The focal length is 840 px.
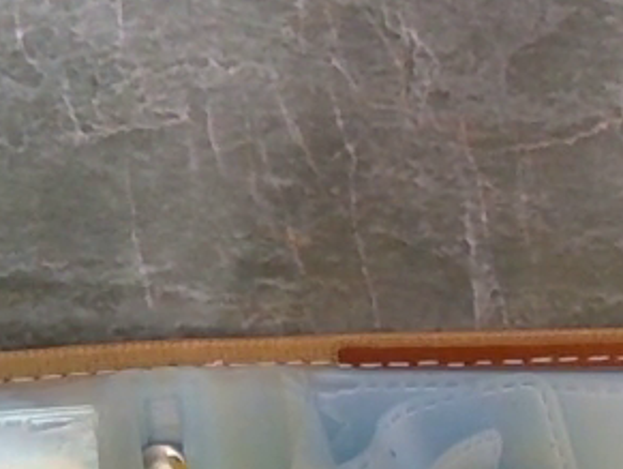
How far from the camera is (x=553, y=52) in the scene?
3.25 inches

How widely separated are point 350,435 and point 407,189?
27 mm

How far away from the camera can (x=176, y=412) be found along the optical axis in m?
0.093

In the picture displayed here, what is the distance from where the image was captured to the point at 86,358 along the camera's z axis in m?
0.100

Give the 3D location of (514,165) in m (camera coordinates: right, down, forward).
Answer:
(0.021, -0.007, 0.086)

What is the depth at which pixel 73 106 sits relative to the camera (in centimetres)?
9.3

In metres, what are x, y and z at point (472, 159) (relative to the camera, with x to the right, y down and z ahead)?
(0.017, -0.008, 0.087)

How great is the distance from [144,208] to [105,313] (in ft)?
0.044

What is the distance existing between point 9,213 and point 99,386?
2.3cm

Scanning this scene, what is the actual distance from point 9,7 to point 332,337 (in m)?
0.049

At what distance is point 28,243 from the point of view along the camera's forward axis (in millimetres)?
99

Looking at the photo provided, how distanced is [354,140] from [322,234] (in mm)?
11

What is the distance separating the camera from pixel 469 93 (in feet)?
0.279

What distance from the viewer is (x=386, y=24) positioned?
0.085 m

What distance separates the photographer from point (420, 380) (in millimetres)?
91

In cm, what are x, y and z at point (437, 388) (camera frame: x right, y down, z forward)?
(1.4, 1.7, 9.0)

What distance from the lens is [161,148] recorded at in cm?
9.3
